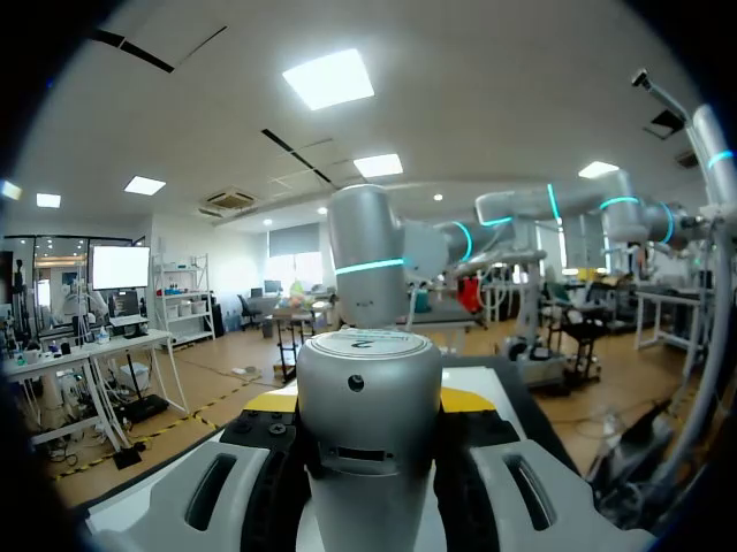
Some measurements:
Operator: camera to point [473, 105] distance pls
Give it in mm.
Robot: Around 1717 millimetres
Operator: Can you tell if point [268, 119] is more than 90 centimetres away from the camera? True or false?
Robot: True
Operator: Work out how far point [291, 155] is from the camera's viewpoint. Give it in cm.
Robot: Around 259.3 centimetres
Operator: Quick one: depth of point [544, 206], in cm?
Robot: Around 52.5 centimetres
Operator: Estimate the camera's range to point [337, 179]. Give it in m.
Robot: Around 3.596 metres
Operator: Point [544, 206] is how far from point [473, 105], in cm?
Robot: Around 197.5 centimetres
